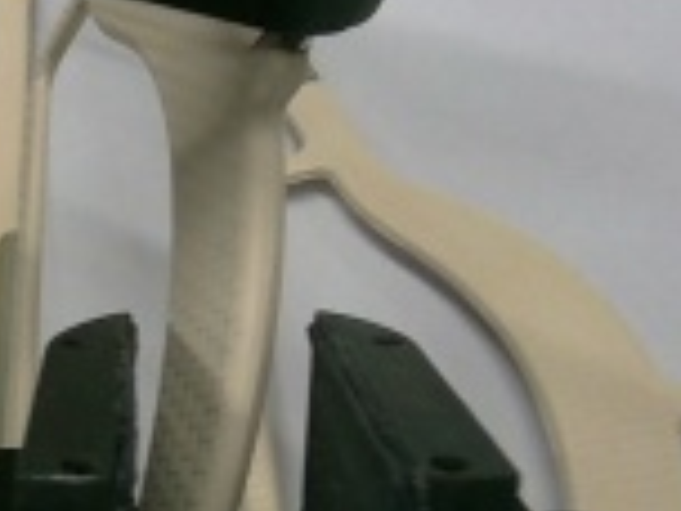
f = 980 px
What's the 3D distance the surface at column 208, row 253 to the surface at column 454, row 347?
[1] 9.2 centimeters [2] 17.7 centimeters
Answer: [1] 9.2 centimeters
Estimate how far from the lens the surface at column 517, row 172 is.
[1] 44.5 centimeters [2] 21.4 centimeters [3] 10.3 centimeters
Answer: [2] 21.4 centimeters
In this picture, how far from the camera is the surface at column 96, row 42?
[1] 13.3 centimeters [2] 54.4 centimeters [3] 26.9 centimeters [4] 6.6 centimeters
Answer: [3] 26.9 centimeters
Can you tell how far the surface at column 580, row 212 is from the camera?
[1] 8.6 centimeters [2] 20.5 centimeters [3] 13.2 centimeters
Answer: [2] 20.5 centimeters
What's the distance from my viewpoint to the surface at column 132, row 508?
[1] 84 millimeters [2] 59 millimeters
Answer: [1] 84 millimeters
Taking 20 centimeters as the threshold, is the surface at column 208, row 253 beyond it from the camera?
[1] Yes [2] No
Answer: [2] No
